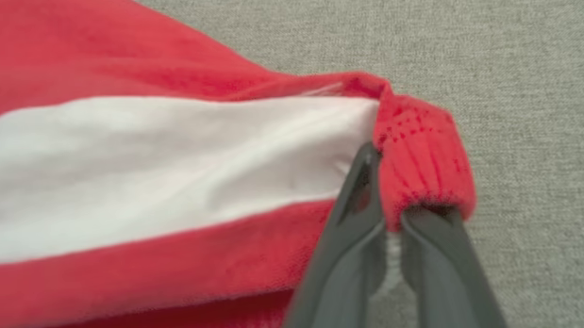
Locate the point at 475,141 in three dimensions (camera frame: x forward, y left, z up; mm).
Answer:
(146, -61, 7)

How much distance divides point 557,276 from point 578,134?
0.049 metres

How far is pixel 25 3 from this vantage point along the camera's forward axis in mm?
200

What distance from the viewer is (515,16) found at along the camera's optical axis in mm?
172

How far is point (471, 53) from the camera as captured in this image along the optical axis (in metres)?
0.167

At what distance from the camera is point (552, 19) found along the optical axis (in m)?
0.167

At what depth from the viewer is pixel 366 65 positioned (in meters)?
0.177

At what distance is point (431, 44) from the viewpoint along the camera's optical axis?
175mm

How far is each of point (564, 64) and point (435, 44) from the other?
0.160ft

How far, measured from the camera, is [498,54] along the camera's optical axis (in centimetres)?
16.4

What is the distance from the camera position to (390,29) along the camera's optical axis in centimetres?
18.6

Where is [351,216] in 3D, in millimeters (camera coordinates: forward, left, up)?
(84, -11, -9)

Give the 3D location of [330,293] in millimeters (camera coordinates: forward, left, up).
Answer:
(69, -6, -19)

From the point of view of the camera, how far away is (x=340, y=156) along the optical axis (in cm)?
11.6
